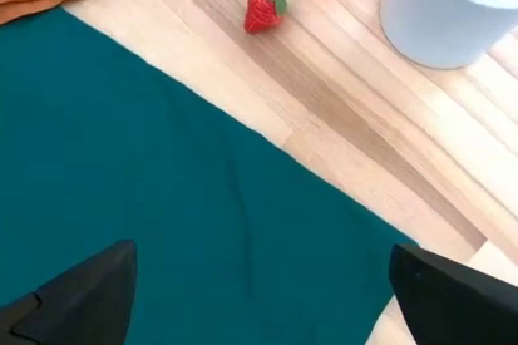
Q: which direction does the strawberry seen at column 267, row 5 need to be dragged to reach the green cloth seen at column 64, row 154, right or left?
A: Left
Q: The potted plant is where the green cloth seen at column 64, row 154 has to end up. Which way does it move, left or right?
A: Right
Q: Where is the green cloth seen at column 64, row 154 vertically in the frame compared to the potted plant, up or down?
A: Down
Q: With respect to the image's vertical axis, is the green cloth seen at column 64, row 154 displaced down or up from the strawberry seen at column 267, row 5?
A: Down
Q: Determine whether a 100 mm forward translation of the gripper leaves the fingertips short of the point level with the potted plant. (Y/N)
A: Y
